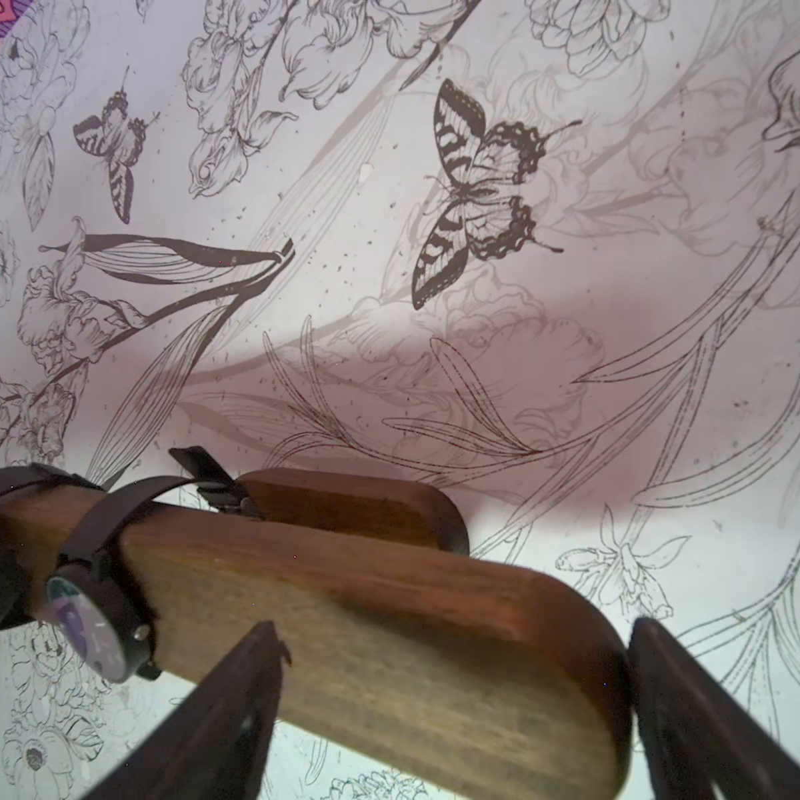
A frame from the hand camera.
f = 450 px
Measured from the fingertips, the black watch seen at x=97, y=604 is 0.115m away.
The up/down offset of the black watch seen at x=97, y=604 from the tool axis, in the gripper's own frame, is 0.025m down.
